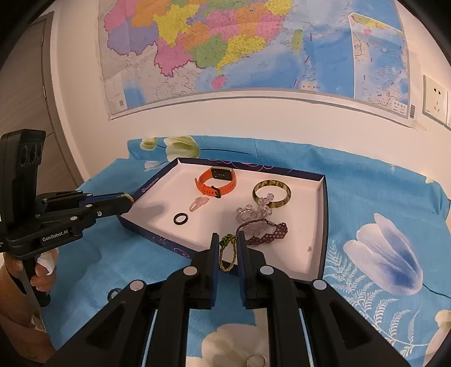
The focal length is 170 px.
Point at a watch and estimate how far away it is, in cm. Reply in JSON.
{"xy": [215, 172], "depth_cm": 31.9}
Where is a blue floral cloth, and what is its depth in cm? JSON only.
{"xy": [368, 240], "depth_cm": 17.3}
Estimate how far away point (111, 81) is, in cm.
41.9
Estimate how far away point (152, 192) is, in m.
0.307
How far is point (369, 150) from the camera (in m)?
0.255
